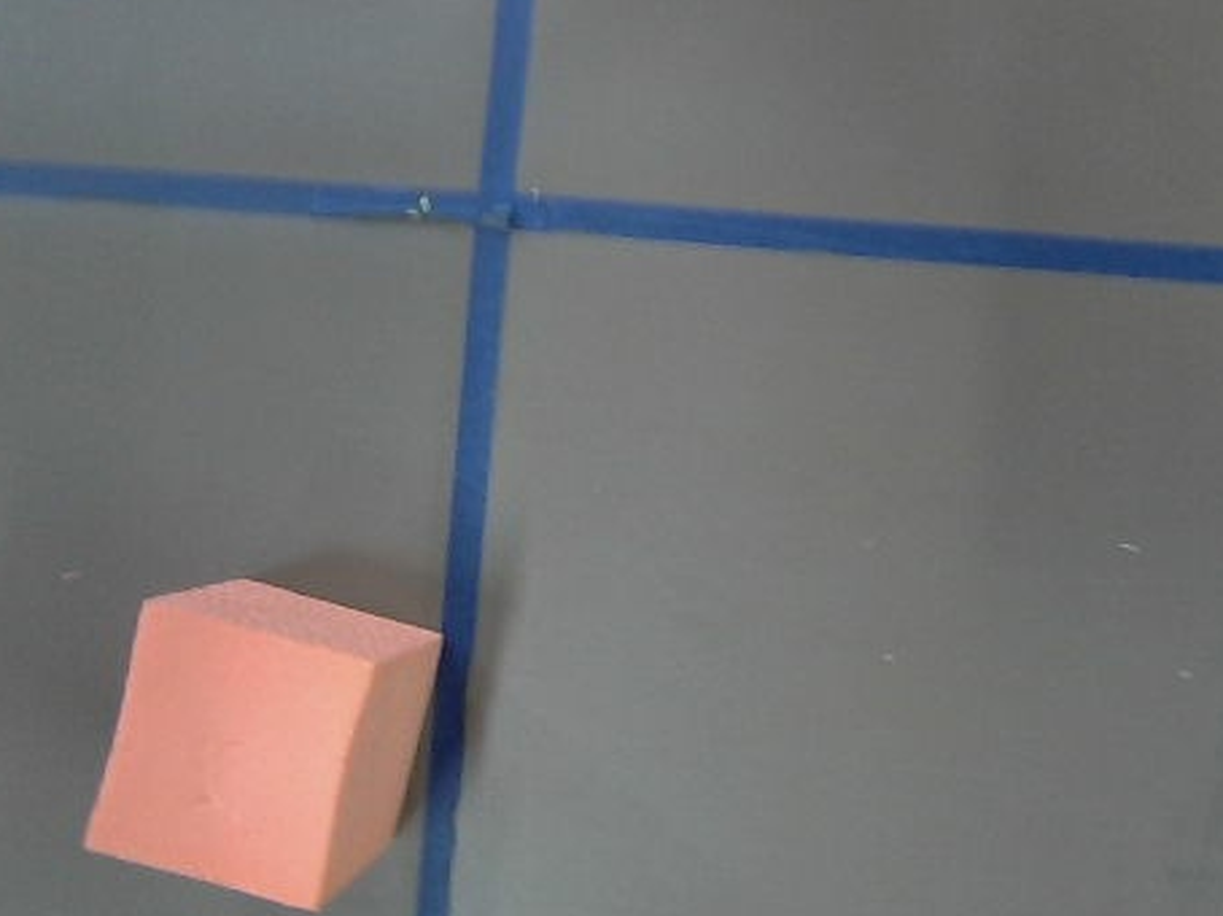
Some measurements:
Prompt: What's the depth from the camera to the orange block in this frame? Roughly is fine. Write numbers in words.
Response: twenty-nine centimetres

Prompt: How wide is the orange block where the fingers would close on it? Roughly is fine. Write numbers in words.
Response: eight centimetres

